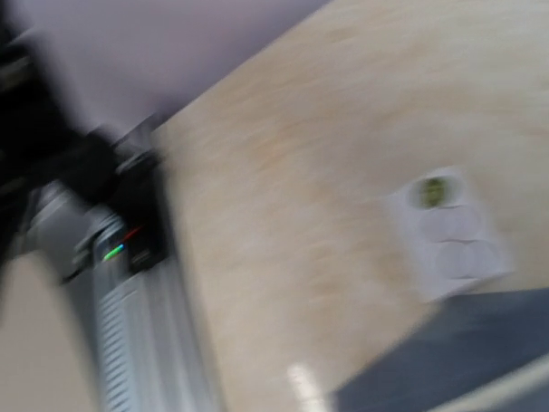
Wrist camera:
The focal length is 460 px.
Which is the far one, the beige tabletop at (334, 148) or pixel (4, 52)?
The beige tabletop at (334, 148).
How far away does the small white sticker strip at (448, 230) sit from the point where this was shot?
It's 35.8 centimetres away.
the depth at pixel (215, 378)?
39.8 centimetres, roughly.
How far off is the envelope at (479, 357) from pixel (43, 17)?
They're about 67.1 centimetres apart.
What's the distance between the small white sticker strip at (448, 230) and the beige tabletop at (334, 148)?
Somewhere around 16.4 centimetres.
